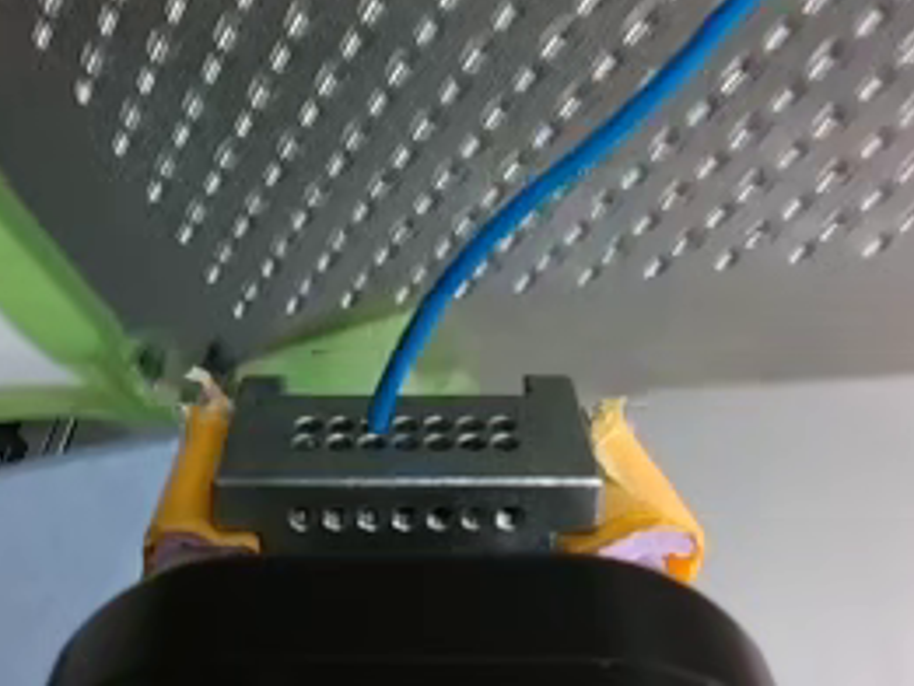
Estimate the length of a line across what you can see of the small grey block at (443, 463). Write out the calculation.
Actual size ≈ 4.2 cm
Edges: (218, 463), (597, 463)
Size in pixels = 597 - 218 = 379 px
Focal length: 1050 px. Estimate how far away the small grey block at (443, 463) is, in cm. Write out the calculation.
Depth = focal length · actual size / size in pixels = 1050 · 4.2 / 379 = 11.6 cm
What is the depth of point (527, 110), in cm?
27.8
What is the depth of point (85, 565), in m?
0.474
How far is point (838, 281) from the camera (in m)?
0.313
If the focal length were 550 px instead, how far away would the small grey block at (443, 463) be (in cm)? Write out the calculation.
Depth = focal length · actual size / size in pixels = 550 · 4.2 / 379 = 6.1 cm
